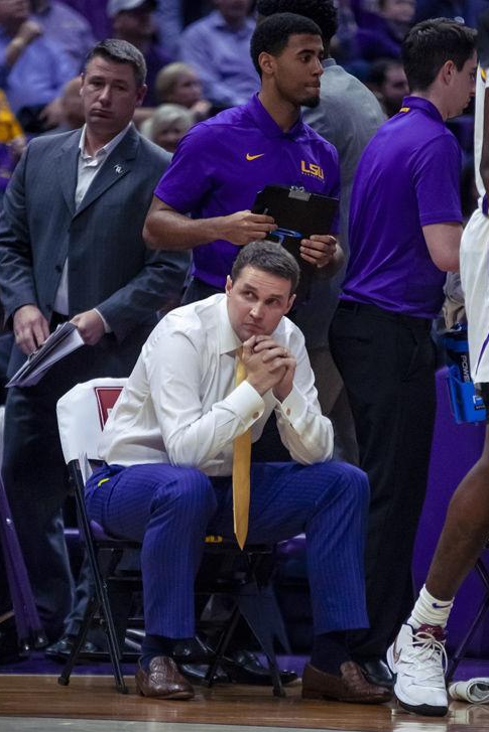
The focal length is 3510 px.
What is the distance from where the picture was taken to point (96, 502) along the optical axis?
33.3 feet

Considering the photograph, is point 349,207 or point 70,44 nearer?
point 349,207

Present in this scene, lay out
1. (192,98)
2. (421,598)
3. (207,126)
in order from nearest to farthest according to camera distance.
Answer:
1. (421,598)
2. (207,126)
3. (192,98)

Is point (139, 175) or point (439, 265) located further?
point (139, 175)

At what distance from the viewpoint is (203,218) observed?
1074 cm

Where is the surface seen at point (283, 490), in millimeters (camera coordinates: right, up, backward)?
(113, -359, -10063)

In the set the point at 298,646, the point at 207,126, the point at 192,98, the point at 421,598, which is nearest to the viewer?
the point at 421,598

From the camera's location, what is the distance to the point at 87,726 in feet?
26.4

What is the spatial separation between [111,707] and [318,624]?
3.76ft

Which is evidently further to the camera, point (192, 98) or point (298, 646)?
point (192, 98)

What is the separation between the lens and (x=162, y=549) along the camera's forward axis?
31.5ft

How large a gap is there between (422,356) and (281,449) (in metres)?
0.82

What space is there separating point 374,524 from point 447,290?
779mm

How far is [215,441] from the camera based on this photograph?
974cm

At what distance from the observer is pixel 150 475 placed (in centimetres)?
987

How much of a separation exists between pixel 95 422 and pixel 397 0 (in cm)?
1138

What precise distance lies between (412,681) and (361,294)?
155cm

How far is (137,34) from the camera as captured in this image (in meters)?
17.9

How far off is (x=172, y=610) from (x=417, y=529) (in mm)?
2225

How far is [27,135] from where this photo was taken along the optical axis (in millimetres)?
17098

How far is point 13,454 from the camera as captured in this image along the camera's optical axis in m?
11.8

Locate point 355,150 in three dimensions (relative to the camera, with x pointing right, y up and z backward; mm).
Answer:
(364, 709, -11513)

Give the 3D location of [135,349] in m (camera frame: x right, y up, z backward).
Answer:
(-0.37, 0.05, -11.78)
